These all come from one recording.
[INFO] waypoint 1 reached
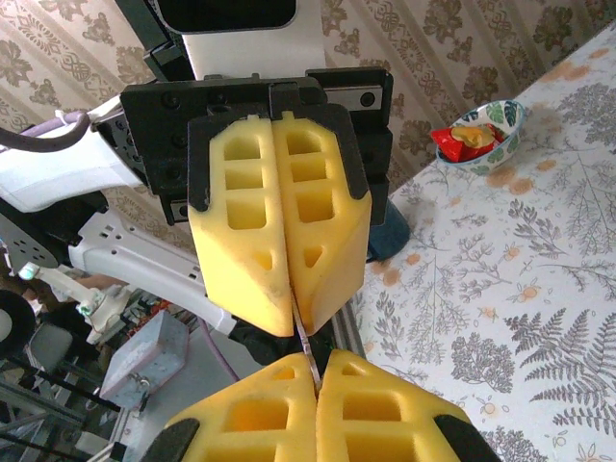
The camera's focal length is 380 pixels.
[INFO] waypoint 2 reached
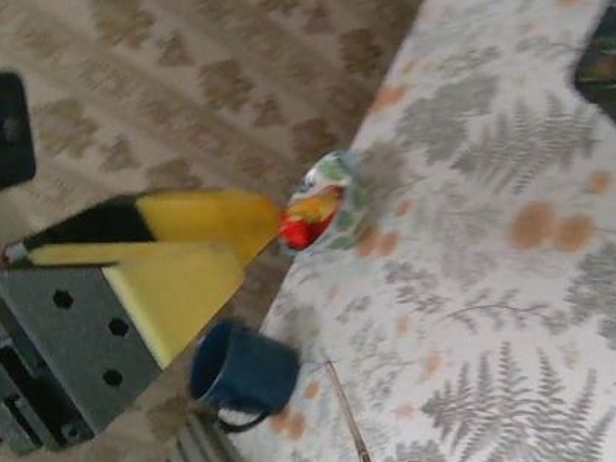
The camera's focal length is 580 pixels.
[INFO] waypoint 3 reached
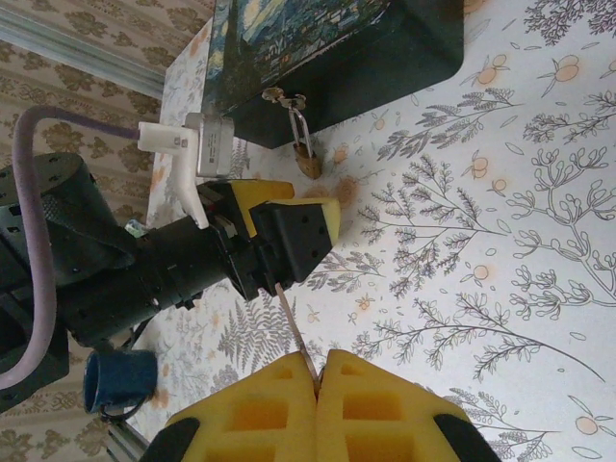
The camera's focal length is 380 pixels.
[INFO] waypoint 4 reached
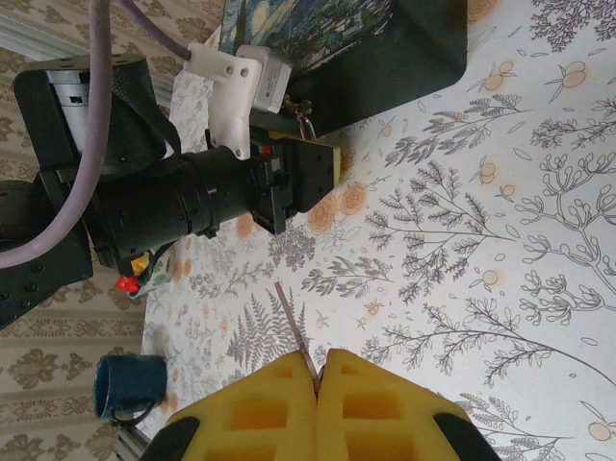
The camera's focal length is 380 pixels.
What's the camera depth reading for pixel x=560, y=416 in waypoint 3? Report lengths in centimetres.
18.8
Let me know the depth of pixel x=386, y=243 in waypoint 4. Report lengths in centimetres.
29.8
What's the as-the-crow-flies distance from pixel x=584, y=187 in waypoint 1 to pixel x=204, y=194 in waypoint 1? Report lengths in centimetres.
45.4
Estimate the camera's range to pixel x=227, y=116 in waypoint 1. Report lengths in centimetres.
11.9
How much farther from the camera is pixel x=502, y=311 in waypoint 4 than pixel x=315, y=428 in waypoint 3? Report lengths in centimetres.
16.0
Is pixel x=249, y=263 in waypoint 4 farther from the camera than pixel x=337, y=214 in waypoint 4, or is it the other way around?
pixel x=249, y=263 in waypoint 4
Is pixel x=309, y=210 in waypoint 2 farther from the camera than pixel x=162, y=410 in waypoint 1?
No.
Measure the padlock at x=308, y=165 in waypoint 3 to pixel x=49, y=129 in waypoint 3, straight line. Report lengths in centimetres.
64.9
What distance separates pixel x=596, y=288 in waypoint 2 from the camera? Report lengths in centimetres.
34.7
